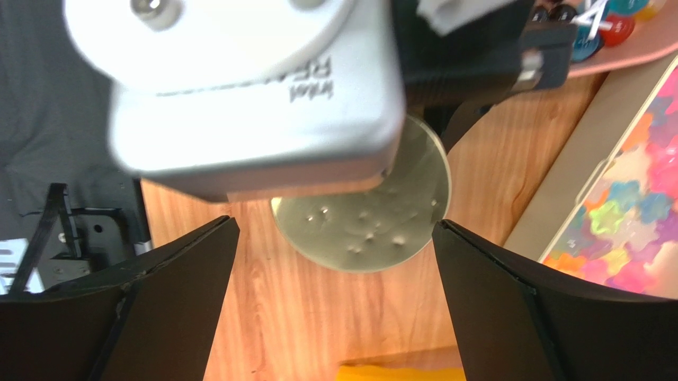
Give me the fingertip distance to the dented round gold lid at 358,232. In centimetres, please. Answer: 1.4
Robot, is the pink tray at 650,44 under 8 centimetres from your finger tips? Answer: Nope.
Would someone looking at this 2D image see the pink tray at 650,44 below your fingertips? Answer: Nope.
